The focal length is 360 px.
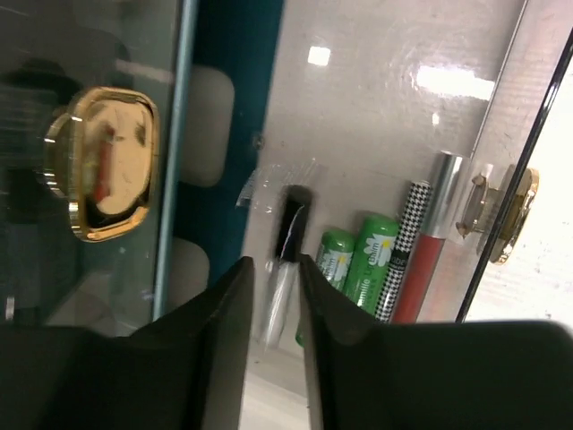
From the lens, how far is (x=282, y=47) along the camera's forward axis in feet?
0.634

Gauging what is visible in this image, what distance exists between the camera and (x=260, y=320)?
0.772 ft

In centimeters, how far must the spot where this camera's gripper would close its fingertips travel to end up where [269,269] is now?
7.7

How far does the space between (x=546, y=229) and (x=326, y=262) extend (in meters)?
0.111

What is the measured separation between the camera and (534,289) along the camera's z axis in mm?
177

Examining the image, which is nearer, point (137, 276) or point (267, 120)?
point (137, 276)

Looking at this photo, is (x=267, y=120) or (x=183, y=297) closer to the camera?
(x=267, y=120)

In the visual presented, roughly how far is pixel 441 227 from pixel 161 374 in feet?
0.551

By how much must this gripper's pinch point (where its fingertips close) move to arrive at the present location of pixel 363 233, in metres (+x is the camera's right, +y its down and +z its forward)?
(0.046, -0.011, 0.044)

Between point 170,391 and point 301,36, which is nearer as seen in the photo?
point 170,391

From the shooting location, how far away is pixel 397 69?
6.98 inches

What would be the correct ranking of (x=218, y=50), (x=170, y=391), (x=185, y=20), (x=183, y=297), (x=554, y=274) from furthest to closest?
1. (x=183, y=297)
2. (x=218, y=50)
3. (x=554, y=274)
4. (x=185, y=20)
5. (x=170, y=391)

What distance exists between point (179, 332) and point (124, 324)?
0.100 meters

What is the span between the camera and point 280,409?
0.809ft

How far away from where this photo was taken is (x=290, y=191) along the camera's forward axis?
0.209 meters

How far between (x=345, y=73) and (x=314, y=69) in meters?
0.017

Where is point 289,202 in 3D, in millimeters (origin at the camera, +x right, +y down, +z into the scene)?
(1, -9, 210)

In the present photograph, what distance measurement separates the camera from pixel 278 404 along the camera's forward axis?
246mm

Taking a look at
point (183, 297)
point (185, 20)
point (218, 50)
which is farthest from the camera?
point (183, 297)

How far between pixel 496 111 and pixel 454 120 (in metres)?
0.019

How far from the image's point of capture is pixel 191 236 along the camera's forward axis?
0.238m

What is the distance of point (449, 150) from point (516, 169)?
0.101 feet

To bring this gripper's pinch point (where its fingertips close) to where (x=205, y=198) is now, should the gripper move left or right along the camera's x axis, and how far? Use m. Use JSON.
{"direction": "left", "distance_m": 0.048}

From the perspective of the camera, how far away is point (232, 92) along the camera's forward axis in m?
0.207

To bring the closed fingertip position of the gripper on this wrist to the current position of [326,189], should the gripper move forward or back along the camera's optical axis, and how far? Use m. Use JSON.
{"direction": "forward", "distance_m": 0.053}

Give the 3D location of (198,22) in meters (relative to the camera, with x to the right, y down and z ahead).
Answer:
(-0.053, -0.114, 0.205)

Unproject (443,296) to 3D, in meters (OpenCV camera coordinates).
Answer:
(0.085, 0.043, 0.192)
